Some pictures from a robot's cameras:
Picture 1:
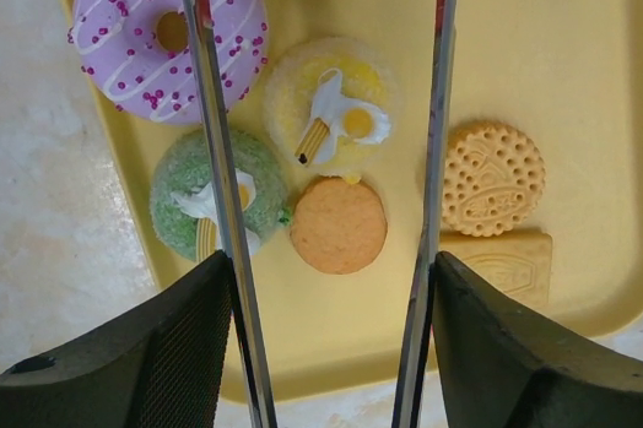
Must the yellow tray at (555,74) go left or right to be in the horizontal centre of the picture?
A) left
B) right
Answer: A
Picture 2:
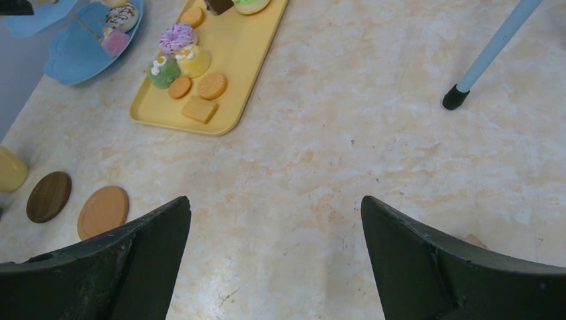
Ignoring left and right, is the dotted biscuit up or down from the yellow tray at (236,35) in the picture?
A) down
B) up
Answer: A
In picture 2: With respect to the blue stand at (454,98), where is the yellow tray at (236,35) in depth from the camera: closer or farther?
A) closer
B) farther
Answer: B
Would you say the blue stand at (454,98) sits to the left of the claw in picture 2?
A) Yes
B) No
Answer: B
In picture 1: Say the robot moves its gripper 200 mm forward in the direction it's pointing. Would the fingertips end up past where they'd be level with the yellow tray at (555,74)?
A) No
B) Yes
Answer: B
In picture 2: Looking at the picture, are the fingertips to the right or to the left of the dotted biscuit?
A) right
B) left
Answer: A
